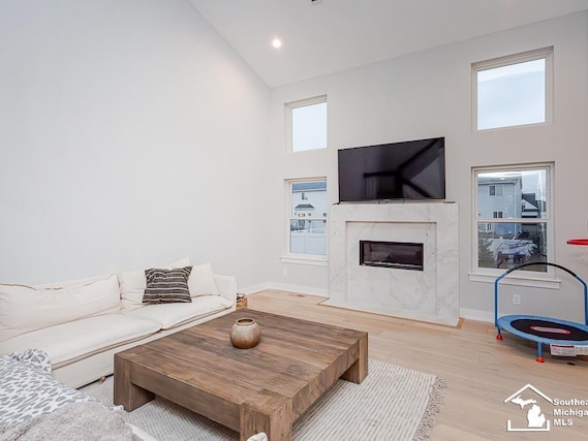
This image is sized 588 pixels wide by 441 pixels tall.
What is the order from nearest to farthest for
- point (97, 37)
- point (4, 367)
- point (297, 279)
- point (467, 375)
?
1. point (4, 367)
2. point (467, 375)
3. point (97, 37)
4. point (297, 279)

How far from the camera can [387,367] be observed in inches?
108

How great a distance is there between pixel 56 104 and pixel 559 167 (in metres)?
5.38

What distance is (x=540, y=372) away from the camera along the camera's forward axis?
2645mm

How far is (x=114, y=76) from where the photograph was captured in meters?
3.60

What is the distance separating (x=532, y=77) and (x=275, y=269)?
4584mm

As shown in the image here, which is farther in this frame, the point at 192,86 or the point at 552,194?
the point at 192,86

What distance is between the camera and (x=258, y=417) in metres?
1.52

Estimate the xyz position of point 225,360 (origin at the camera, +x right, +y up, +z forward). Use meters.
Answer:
(-0.44, -0.90, 2.05)

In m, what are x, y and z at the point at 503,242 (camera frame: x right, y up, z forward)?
(2.63, -0.27, 3.97)

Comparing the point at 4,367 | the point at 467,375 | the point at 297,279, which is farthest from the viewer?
the point at 297,279

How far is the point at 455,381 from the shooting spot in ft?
8.25

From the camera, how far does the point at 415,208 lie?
4.33 metres

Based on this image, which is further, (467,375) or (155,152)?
(155,152)

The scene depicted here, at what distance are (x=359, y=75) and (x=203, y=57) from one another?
234cm

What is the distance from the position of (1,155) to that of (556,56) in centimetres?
575

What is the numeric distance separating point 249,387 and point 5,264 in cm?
263

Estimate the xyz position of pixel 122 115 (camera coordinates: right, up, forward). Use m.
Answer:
(-1.98, 1.22, 3.69)

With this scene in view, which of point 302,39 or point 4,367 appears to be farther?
point 302,39

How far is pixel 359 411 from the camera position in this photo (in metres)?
2.12

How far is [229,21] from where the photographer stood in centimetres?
463

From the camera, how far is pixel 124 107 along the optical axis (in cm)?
370

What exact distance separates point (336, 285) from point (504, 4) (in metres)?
4.11
